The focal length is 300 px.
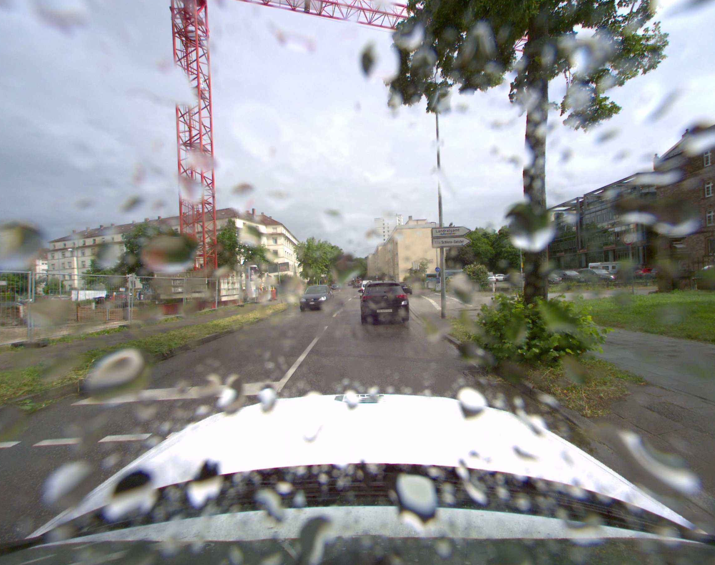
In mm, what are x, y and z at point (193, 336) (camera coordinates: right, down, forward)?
(-4894, 1585, 8953)

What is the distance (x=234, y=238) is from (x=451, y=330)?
30.4 meters

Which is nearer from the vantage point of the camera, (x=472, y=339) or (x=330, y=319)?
(x=472, y=339)

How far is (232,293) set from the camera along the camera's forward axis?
25350 millimetres

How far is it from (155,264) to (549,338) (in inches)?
1734

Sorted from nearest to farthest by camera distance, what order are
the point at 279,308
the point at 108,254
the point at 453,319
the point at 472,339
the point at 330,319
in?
the point at 472,339 → the point at 453,319 → the point at 330,319 → the point at 279,308 → the point at 108,254

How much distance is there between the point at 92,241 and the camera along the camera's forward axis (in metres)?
78.5

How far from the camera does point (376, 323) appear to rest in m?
10.5

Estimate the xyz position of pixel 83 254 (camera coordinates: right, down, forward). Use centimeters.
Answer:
(-7254, -728, 7916)

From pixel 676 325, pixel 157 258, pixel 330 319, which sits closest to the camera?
pixel 676 325

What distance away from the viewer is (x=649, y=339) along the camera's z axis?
19.3 ft

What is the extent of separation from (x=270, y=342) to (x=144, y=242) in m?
38.3

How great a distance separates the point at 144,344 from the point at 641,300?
53.3 feet

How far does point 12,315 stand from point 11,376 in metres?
50.1

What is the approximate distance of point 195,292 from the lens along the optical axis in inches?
987

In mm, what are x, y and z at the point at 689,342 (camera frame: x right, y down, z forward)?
(6106, 1100, 5622)

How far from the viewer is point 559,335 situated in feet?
15.7

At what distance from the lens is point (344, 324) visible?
10.7m

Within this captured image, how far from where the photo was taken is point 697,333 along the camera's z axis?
5.92 m

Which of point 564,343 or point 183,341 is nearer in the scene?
point 564,343

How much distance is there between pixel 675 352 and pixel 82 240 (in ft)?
356

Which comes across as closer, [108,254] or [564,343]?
[564,343]

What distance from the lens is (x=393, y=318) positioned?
10.4m
